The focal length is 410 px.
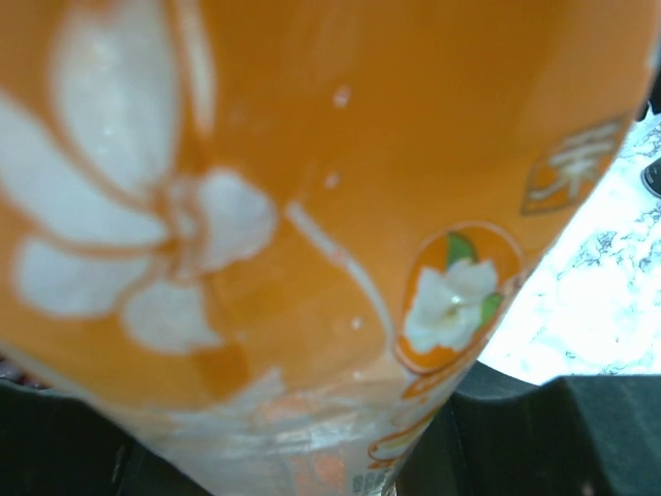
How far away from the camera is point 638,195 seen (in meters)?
0.57

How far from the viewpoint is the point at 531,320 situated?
0.44m

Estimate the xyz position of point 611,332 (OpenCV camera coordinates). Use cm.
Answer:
(31.5, 9.0, 45.2)

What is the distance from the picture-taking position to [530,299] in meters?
0.45

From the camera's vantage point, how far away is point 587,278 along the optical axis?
18.85 inches

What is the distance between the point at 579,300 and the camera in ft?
1.52

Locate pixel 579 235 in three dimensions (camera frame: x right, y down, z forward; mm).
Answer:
(312, -23, 507)

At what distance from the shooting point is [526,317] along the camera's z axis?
1.430ft

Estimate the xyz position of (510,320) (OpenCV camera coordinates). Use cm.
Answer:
(19.0, 7.3, 43.1)

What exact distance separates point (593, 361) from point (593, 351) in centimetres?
1.0

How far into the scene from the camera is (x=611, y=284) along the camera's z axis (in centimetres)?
48.3

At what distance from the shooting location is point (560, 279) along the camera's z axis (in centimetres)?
46.9

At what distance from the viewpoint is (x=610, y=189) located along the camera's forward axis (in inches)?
22.02
